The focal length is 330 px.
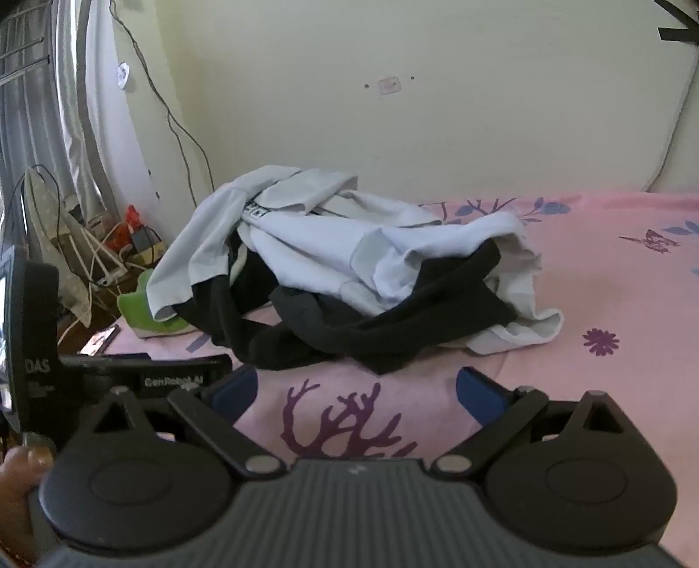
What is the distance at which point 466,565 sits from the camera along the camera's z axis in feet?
0.110

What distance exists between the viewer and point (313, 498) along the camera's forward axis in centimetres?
4.6
